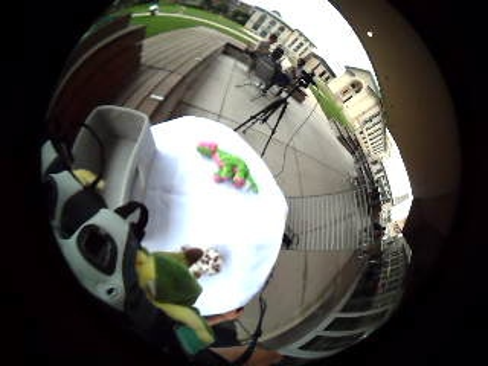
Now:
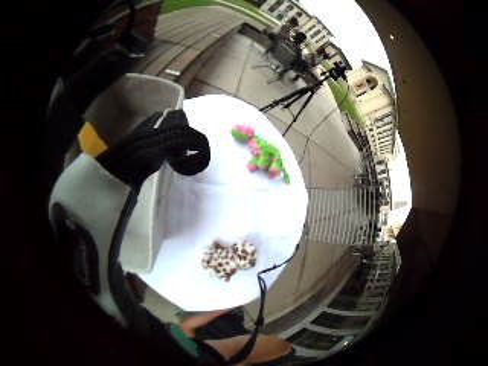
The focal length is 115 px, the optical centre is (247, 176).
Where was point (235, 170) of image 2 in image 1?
[201, 182]
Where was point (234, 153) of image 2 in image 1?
[200, 166]
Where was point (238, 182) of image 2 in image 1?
[204, 193]
